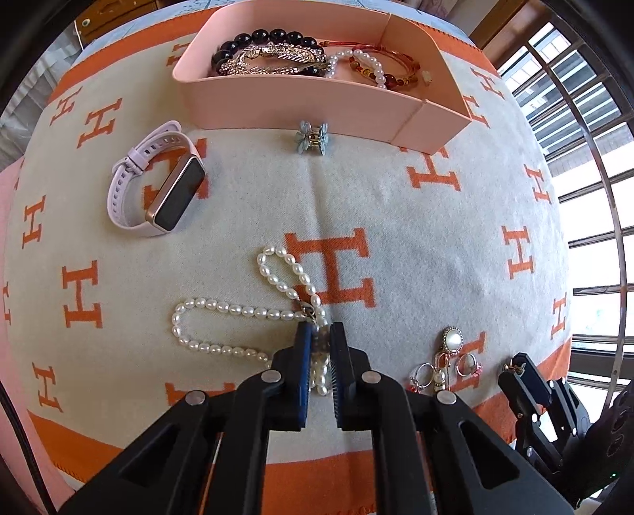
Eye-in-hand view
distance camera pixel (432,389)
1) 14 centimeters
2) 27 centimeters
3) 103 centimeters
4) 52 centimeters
1)
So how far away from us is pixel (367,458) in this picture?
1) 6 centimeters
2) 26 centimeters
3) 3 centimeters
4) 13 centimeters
4)
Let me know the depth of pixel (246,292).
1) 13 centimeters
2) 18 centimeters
1)
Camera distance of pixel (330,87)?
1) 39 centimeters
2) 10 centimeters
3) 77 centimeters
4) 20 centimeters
2)
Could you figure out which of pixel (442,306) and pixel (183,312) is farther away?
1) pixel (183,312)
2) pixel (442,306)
2)
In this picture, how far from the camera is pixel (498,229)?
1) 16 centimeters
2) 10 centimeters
1)
